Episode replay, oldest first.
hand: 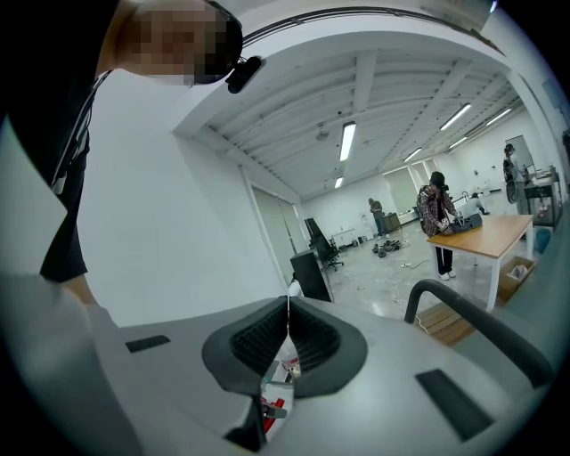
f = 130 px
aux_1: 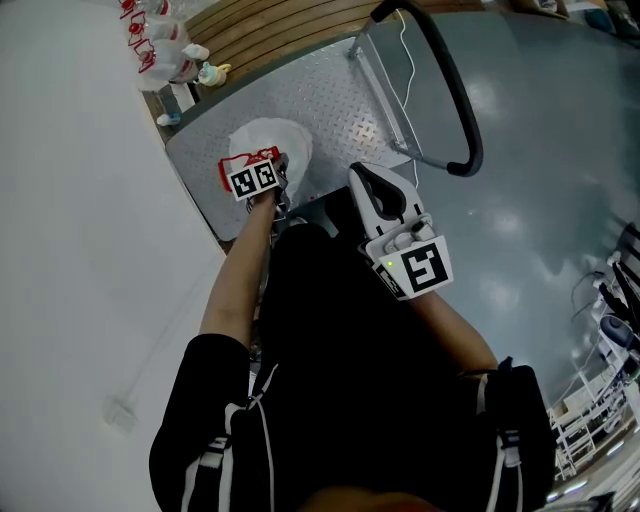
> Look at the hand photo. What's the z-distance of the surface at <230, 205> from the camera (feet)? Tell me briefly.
About 4.6 ft from the camera.
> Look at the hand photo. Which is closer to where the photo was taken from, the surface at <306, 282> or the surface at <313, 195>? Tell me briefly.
That's the surface at <306, 282>.
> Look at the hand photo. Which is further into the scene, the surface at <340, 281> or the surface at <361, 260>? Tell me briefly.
The surface at <361, 260> is farther.
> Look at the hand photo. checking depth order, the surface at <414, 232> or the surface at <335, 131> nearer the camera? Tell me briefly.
It looks like the surface at <335, 131> is nearer.
